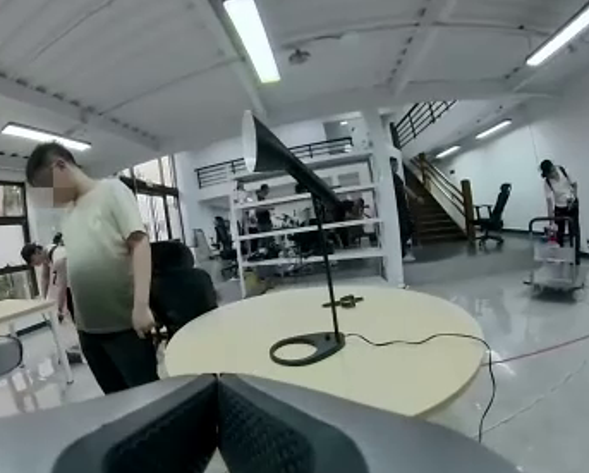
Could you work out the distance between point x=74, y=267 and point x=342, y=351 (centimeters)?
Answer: 108.5 cm.
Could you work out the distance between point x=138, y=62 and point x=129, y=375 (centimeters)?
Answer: 268.6 cm.
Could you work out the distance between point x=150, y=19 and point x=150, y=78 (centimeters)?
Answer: 85.6 cm.
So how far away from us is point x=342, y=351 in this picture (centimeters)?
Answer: 68.3 cm.
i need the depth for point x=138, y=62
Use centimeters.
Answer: 194.9 cm.
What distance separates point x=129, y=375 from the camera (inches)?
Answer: 36.7 in.
